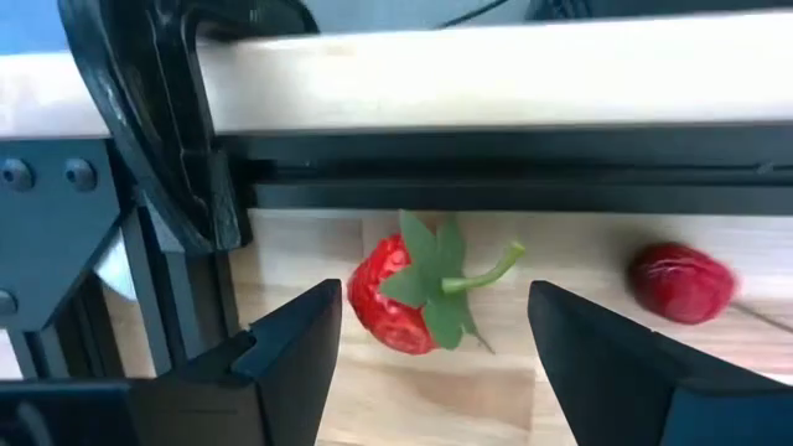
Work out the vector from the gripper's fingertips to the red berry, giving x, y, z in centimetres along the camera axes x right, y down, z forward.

(6.2, -0.5, -0.7)

